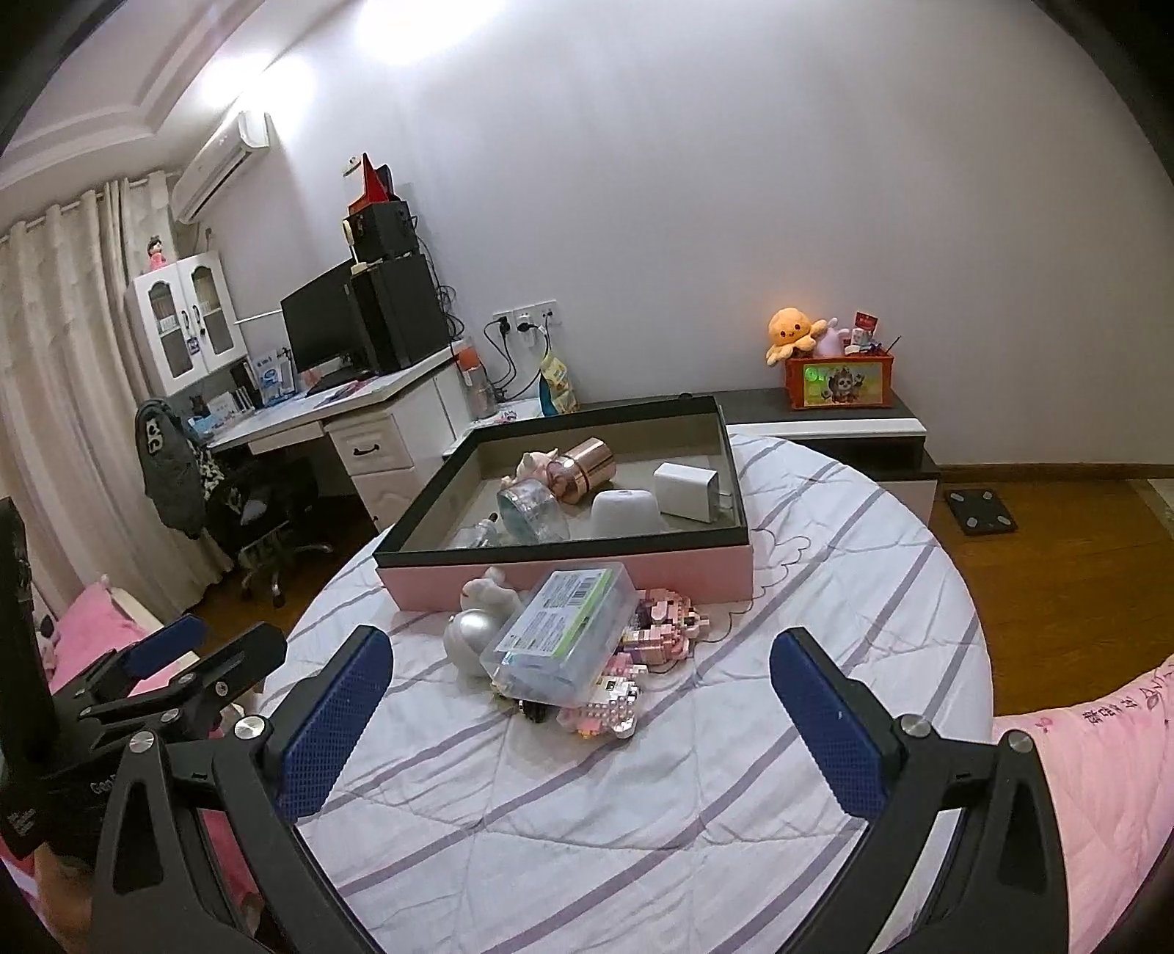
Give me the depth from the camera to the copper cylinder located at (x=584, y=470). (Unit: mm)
416 millimeters
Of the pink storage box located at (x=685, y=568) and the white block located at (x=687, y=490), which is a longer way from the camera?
The white block
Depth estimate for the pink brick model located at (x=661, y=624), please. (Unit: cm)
26.2 centimeters
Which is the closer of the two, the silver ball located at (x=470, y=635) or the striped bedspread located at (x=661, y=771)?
The striped bedspread
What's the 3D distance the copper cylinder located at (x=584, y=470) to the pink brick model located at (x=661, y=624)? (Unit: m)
0.191 meters
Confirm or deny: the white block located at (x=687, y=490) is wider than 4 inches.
No
